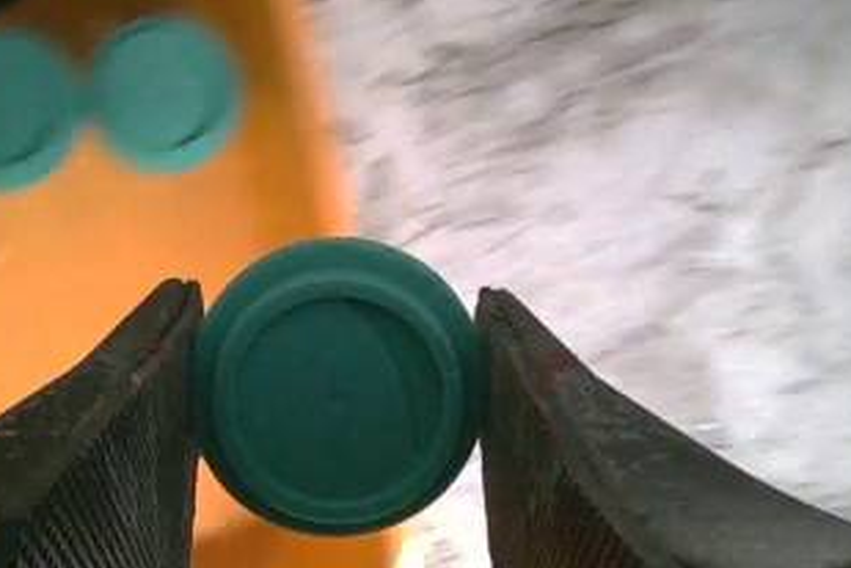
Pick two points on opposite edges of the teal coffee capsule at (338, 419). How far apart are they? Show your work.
Actual size ≈ 3.6 cm
Edges: (338, 241), (338, 536)
Apparent size = 536 − 241 = 295 px
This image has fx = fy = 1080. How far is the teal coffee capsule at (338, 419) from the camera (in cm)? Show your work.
Depth = focal length × actual size ÷ apparent size = 1080 × 3.6 ÷ 295 = 13.2 cm
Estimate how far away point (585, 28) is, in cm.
31.6
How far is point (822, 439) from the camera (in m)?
0.334
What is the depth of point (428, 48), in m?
0.305
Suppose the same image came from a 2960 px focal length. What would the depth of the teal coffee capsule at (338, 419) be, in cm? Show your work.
Depth = focal length × actual size ÷ apparent size = 2960 × 3.6 ÷ 295 = 36.1 cm
